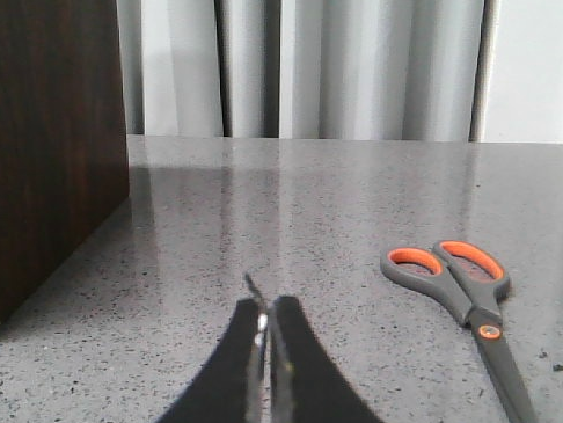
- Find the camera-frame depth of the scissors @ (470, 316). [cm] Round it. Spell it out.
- Thirty-three centimetres
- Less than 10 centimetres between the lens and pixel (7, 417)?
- No
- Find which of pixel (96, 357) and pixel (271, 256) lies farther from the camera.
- Pixel (271, 256)
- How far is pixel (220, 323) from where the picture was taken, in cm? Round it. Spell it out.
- Thirty-three centimetres
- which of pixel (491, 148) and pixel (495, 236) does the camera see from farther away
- Pixel (491, 148)
